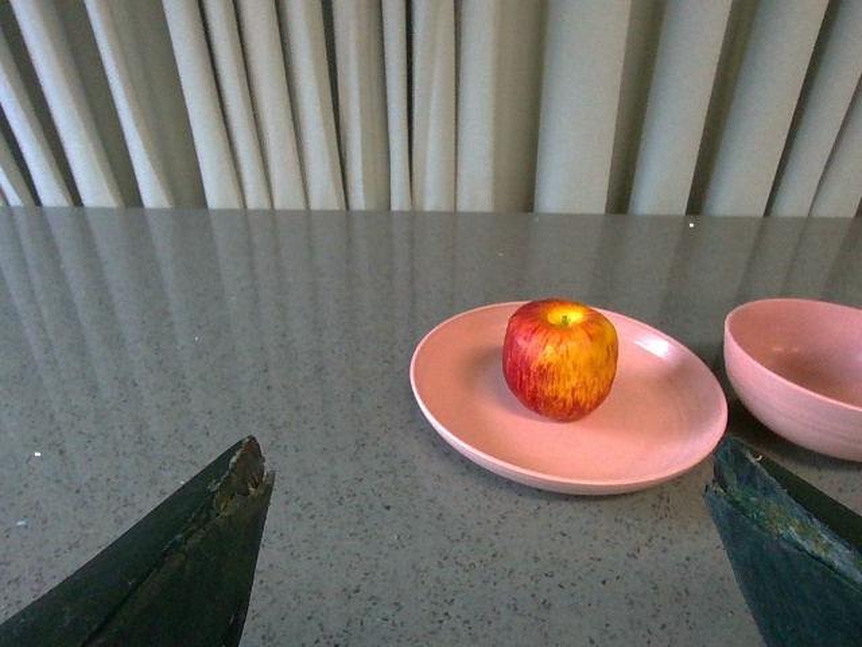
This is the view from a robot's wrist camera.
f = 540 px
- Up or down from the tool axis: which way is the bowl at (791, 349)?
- down
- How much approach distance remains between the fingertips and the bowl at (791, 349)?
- 24.3 cm
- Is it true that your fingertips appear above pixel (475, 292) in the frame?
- no
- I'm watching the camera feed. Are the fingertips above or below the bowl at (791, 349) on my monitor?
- below
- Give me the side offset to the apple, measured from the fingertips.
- right 6.5 cm
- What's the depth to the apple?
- 30.5 cm
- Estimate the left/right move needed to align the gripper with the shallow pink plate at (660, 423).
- right 13.5 cm
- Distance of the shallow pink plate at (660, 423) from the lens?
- 33.3 cm
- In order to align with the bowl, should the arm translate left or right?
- right
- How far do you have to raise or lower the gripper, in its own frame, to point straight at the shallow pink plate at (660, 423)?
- down 14.7 cm
